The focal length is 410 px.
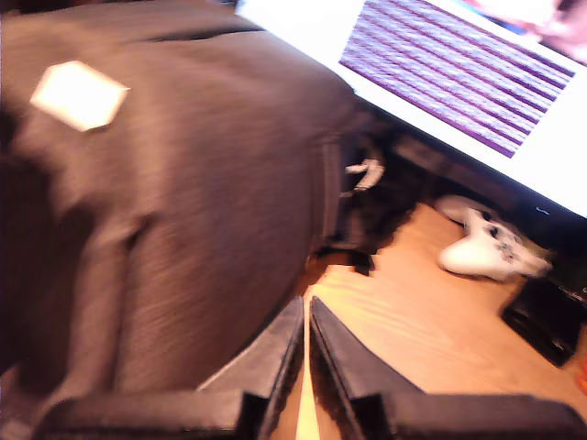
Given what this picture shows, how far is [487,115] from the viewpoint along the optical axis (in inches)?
19.86

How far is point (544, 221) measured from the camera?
575 mm

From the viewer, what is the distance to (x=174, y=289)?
0.241 m

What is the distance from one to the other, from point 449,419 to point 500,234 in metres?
0.565

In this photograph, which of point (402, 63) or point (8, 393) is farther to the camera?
point (402, 63)

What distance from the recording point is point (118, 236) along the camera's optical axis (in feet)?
0.727

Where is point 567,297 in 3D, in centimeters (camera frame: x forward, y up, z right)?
(53.6, -9.7, 34.4)

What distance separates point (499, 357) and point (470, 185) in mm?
306

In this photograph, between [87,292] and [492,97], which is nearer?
[87,292]

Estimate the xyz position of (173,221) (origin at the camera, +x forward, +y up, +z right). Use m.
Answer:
(0.240, 0.001, -0.073)

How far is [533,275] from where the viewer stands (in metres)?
0.569

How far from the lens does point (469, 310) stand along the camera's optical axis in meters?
0.506

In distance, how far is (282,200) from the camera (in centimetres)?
32.5

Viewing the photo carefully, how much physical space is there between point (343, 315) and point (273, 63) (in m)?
0.261

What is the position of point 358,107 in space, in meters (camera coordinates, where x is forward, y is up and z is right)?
(0.439, 0.121, 0.062)

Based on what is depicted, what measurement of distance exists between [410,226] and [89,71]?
1.489 feet

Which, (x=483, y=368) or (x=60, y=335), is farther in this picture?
(x=483, y=368)

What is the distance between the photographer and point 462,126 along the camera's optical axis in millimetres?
523

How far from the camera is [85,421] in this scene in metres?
0.053

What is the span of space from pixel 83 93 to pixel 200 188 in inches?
3.56

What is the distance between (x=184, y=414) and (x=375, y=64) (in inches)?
21.68
